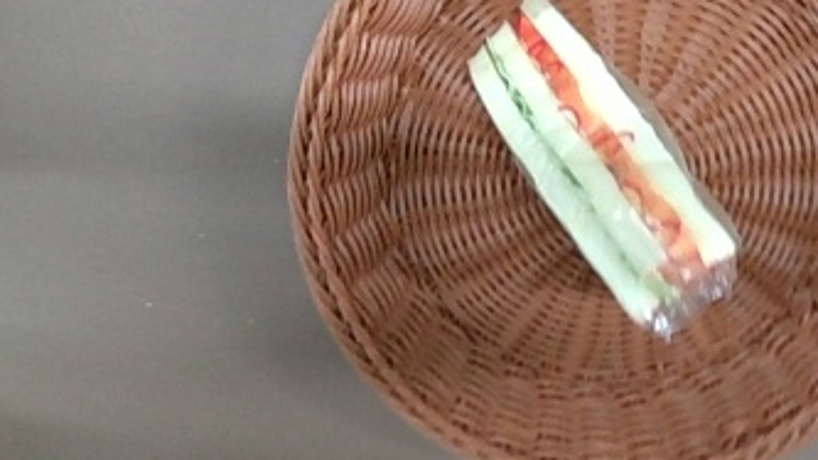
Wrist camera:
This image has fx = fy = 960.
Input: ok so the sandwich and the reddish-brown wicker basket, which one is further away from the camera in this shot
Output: The reddish-brown wicker basket is farther.
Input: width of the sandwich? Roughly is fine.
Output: roughly 2 inches
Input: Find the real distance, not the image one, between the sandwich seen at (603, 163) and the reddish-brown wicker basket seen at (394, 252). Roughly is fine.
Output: Somewhere around 5 inches.
